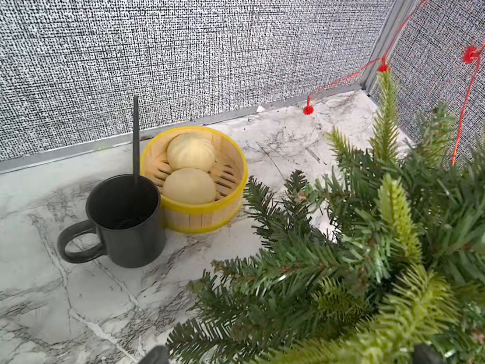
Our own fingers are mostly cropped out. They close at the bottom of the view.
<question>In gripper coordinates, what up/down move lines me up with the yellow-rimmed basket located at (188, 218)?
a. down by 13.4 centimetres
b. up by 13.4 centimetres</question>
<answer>a. down by 13.4 centimetres</answer>
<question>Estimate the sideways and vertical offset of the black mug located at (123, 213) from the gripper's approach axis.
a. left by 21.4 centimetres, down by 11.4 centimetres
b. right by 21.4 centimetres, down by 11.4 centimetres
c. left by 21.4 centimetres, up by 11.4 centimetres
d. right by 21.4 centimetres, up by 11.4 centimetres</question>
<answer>a. left by 21.4 centimetres, down by 11.4 centimetres</answer>
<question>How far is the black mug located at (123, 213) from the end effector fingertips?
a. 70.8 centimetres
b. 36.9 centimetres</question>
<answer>b. 36.9 centimetres</answer>
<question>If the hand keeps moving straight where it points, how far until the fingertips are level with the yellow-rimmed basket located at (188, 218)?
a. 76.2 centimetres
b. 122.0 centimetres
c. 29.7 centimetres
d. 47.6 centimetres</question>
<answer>c. 29.7 centimetres</answer>
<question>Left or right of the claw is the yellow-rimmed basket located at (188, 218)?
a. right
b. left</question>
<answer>b. left</answer>
